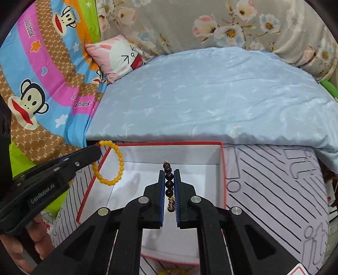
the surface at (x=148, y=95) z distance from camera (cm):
44.3
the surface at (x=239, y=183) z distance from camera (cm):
20.8
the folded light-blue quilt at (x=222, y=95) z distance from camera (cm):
34.8
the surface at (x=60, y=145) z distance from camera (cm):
34.5
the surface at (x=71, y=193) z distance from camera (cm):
27.4
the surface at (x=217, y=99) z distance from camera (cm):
33.7
